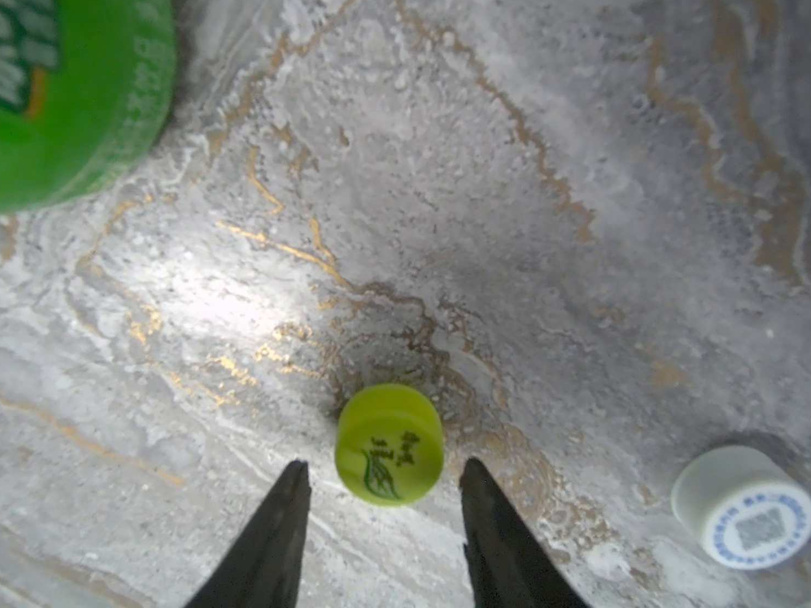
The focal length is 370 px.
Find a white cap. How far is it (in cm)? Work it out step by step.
Pixel: (746, 511)
Edges: (703, 547), (781, 470)
Size in pixels = sqrt((781 - 703)^2 + (547 - 470)^2) = 110 px
Physical size: about 2.8 cm
Depth = focal length * physical size / size in pixels = 370 * 2.8 / 110 = 9.4 cm
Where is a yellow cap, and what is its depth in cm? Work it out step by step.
Pixel: (389, 429)
Edges: (337, 444), (443, 444)
Size in pixels = 443 - 337 = 106 px
Physical size: about 2.6 cm
Depth = focal length * physical size / size in pixels = 370 * 2.6 / 106 = 9.1 cm
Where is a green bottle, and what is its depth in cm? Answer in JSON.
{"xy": [26, 45], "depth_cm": 4.7}
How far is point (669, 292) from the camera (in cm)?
9.4
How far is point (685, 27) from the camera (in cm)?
7.8
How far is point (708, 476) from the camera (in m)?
0.10
